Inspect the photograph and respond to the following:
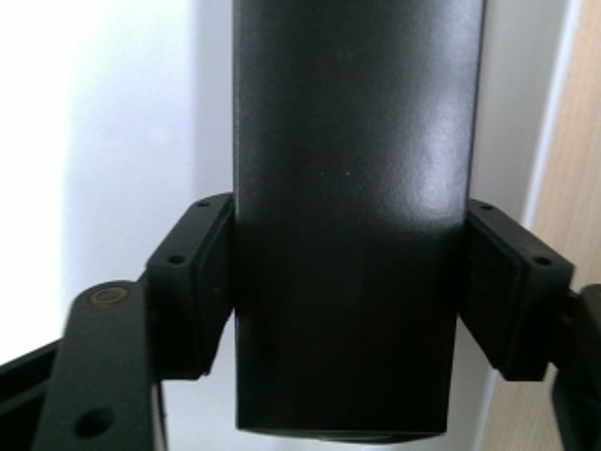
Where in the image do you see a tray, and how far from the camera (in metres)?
(81, 141), 0.138 metres

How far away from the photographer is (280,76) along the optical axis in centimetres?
8.8

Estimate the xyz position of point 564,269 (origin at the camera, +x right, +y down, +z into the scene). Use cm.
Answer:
(4.7, 0.8, 7.1)

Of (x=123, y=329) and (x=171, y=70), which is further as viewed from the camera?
(x=171, y=70)

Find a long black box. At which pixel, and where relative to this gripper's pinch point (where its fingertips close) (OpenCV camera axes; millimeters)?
(350, 207), offset (-2, -11, -23)

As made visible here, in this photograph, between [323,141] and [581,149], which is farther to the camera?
[581,149]

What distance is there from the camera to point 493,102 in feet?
0.425

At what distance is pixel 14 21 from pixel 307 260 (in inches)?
4.91

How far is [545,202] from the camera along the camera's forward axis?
13.6cm

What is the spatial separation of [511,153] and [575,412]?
0.294 ft

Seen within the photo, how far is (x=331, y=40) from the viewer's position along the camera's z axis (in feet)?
0.285

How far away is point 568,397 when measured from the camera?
69mm

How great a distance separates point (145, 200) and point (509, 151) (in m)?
0.124

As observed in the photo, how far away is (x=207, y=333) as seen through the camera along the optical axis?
8.0 centimetres

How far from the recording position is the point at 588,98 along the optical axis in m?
0.129

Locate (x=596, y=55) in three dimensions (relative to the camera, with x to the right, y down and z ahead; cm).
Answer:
(9.5, -5.4, 12.7)

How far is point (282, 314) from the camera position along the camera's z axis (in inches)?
3.63

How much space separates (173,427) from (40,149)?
11.2 centimetres
